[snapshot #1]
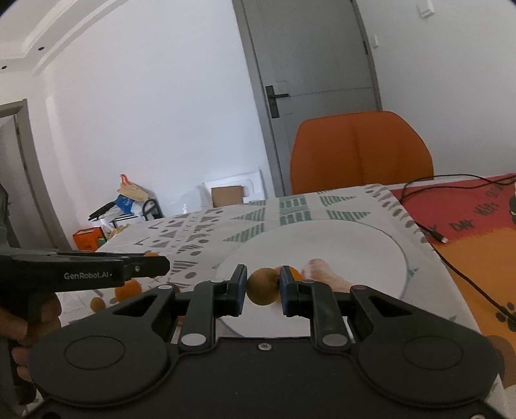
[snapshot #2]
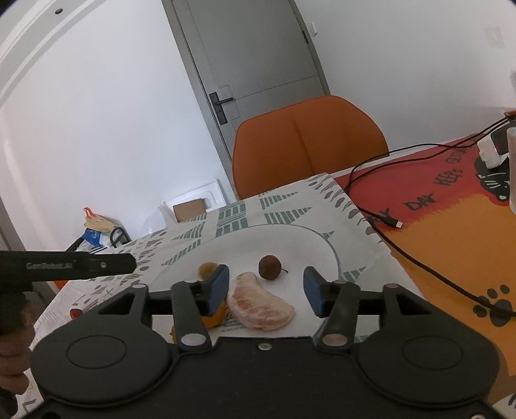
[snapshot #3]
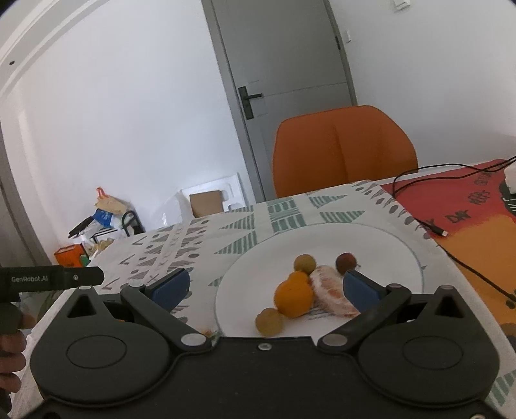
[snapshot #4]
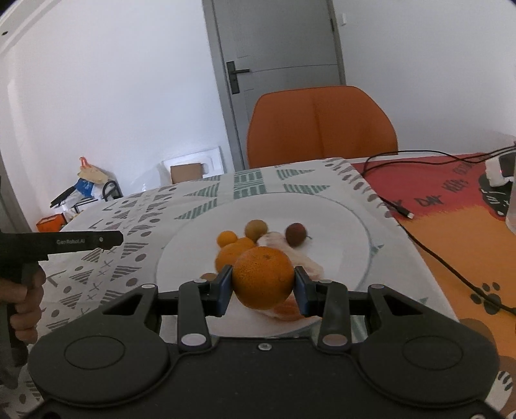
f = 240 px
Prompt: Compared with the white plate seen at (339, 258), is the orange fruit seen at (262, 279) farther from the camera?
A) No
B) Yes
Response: A)

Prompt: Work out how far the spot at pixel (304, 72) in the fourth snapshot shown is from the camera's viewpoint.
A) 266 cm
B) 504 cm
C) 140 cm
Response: C)

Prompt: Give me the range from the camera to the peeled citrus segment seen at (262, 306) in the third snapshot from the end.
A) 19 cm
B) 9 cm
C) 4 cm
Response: A)

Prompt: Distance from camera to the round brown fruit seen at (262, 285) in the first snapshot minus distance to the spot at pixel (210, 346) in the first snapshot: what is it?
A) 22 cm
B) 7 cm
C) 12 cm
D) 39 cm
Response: B)

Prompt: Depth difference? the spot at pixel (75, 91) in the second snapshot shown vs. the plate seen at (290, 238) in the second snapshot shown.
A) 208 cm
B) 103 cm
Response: B)

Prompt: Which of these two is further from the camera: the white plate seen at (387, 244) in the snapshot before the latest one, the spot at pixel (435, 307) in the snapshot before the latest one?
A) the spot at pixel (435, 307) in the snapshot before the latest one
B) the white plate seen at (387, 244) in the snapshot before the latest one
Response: B)

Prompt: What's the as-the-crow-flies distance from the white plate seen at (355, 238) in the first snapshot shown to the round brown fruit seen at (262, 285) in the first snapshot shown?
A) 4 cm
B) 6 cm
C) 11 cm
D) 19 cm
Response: D)

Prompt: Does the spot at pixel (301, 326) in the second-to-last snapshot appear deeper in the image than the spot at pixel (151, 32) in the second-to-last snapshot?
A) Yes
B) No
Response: B)

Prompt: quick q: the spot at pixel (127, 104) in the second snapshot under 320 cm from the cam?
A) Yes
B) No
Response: A)

